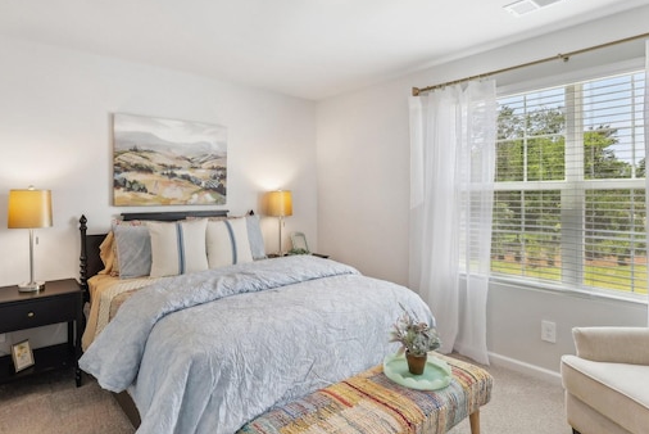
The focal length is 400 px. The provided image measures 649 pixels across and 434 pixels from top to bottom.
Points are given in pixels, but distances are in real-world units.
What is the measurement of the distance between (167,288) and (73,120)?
1.73 meters

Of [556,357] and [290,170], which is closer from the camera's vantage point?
[556,357]

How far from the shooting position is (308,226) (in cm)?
467

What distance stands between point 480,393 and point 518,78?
2.24 m

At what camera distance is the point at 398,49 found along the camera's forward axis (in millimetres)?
3159

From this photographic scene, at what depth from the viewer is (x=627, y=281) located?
2.66 metres

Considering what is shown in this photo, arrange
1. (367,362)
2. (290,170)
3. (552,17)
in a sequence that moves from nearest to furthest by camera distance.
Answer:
(367,362) → (552,17) → (290,170)

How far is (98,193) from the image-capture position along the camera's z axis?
316 centimetres

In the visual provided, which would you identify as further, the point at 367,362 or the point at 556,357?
the point at 556,357

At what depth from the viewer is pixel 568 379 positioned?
2085mm

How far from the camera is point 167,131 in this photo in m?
3.48

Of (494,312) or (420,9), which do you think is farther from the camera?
(494,312)

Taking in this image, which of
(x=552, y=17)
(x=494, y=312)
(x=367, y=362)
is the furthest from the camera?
(x=494, y=312)

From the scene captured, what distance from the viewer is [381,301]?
7.90 feet

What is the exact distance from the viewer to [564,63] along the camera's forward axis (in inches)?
110

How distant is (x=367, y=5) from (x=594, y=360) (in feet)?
7.56

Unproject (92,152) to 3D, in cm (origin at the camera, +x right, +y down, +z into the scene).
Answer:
(-188, -53, 312)

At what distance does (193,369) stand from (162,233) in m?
1.54

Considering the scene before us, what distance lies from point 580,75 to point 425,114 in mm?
1155

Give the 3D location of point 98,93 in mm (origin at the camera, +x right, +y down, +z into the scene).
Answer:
(-1847, -1008, 3117)

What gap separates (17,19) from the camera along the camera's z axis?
2422mm

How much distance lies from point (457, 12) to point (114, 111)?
2.72 metres

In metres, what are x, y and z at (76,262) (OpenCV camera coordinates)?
(-1.95, 0.36, 3.07)
